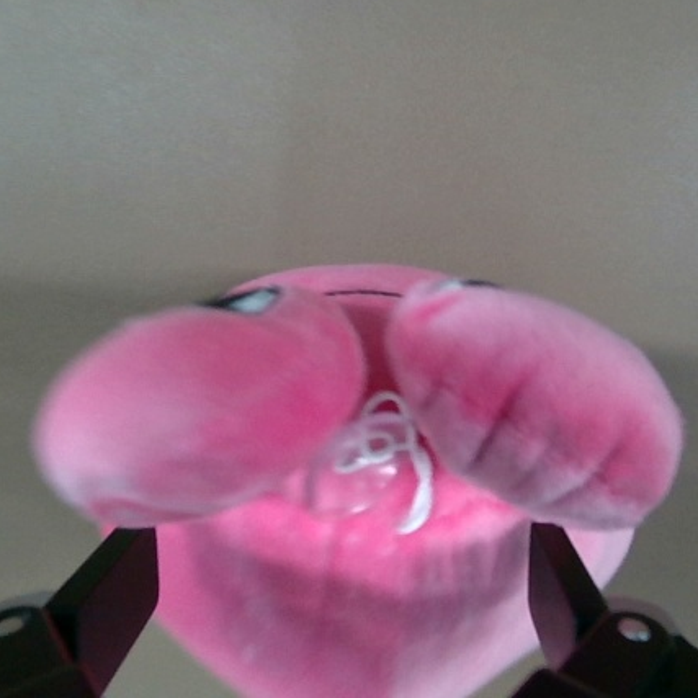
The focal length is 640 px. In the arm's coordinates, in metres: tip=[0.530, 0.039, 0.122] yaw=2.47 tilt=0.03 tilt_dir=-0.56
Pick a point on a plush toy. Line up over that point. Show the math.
Plush toy: pixel (342, 440)
Going straight down, the gripper lands at: (358, 486)
Offset right in the image: about -0.004 m
Offset up in the image: about 0.015 m
Image right, in the arm's axes = (cos(yaw), sin(yaw)) = (cos(2.47), sin(2.47)) = (-0.783, 0.622)
Image up, in the arm's axes = (-sin(yaw), cos(yaw)) = (-0.622, -0.783)
Move = offset right * image right + offset up * image up = -0.004 * (-0.783, 0.622) + 0.015 * (-0.622, -0.783) = (-0.006, -0.014) m
New position = tip + move = (0.530, 0.039) + (-0.006, -0.014) = (0.524, 0.025) m
Distance to move = sqrt((-0.006)^2 + (-0.014)^2) = 0.015 m
Lined up already (within 0.02 m)? 0.015 < 0.02, so yes
